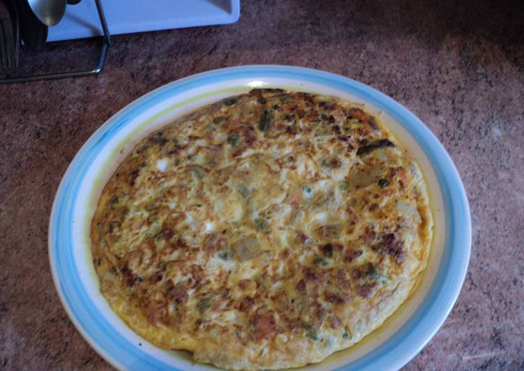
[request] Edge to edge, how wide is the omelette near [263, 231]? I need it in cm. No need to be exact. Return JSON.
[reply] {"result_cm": 22}
